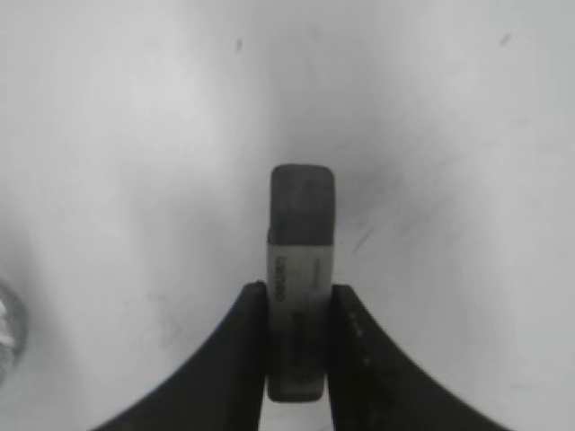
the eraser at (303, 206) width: 0.016 meters
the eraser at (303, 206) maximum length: 0.061 meters
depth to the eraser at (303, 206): 0.104 meters
